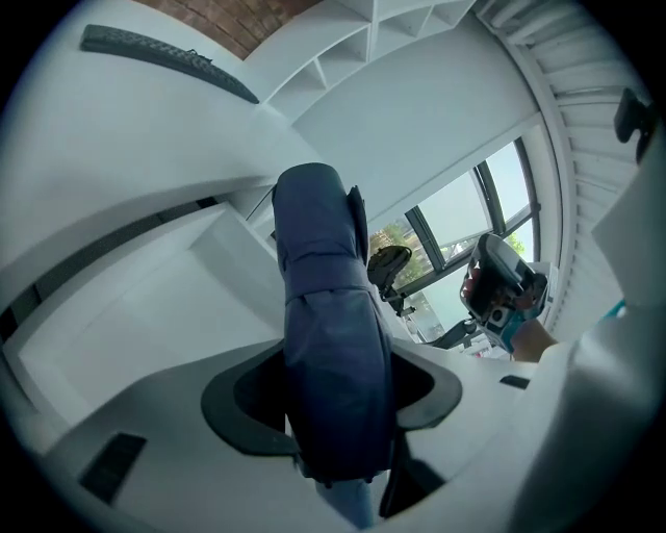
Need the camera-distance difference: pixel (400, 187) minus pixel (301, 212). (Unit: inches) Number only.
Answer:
34.7
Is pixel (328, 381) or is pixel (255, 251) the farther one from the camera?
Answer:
pixel (255, 251)
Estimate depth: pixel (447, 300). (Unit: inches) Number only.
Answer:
70.8
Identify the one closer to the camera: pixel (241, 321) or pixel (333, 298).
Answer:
pixel (333, 298)
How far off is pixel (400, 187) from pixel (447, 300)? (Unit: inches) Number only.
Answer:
66.1
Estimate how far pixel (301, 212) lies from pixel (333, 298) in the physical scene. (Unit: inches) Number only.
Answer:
2.5
